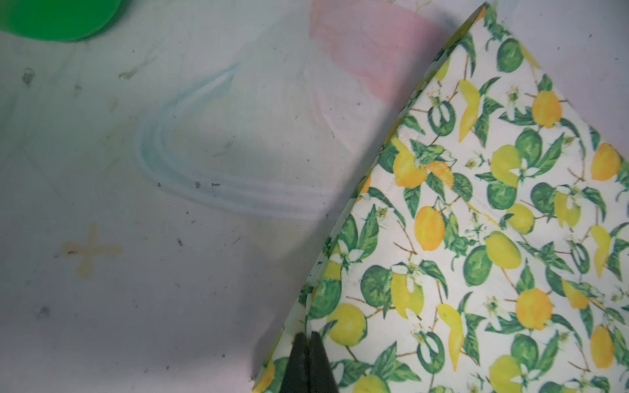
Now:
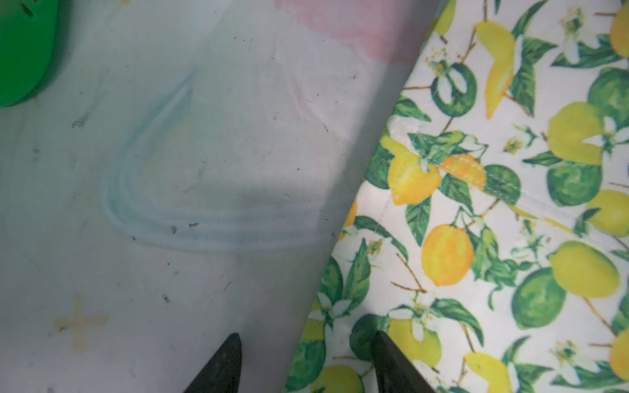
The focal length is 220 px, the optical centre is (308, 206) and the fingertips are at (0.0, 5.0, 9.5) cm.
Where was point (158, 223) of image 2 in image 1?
[184, 176]
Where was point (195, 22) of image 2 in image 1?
[245, 27]
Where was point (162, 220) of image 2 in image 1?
[188, 175]
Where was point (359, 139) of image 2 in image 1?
[356, 149]
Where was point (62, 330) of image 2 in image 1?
[70, 254]
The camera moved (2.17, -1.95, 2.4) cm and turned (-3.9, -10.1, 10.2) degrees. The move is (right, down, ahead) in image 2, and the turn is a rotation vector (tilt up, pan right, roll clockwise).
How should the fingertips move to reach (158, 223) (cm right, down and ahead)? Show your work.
Same point in image 1: (184, 176)
Lens distortion: small
Without the rotation = (184, 176) rotated by (3.9, 10.1, -10.2) degrees = (226, 181)
Disparity in x = 226 − 158 = 68 px
Pixels from centre = 226 − 308 = -82 px
Depth = (focal length × move right − pixels from centre × move ahead) / disparity = (220 × 2.17 − (-82) × 2.4) / 68 = (477.4 − (-196.8)) / 68 = 674.2 / 68 = 9.9 cm
Right of the camera = (x − centre x) × depth / focal length = (158 − 308) × 9.9 / 220 = -6.8 cm
Down from the camera = (y − centre y) × depth / focal length = (223 − 206) × 9.9 / 220 = 0.8 cm
Offset = (right, down, depth) − fingertips = (-6.8, 0.8, 9.9) − (0.0, 5.0, 9.5) = (-6.8, -4.2, 0.4) cm
Between the fingers? no
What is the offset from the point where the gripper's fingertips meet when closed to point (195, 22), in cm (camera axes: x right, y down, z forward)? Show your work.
Same point in image 1: (245, 27)
Lens distortion: small
Without the rotation = (245, 27) rotated by (3.9, 10.1, -10.2) degrees = (251, 21)
Disparity in x = 251 − 195 = 56 px
Pixels from centre = 251 − 308 = -57 px
Depth = (focal length × move right − pixels from centre × move ahead) / disparity = (220 × 2.17 − (-57) × 2.4) / 56 = (477.4 − (-136.8)) / 56 = 614.2 / 56 = 11.0 cm
Right of the camera ≈ -5.6 cm
Down from the camera ≈ -8.6 cm
Offset = (right, down, depth) − fingertips = (-5.6, -8.6, 11.0) − (0.0, 5.0, 9.5) = (-5.6, -13.6, 1.5) cm
Between the fingers? no
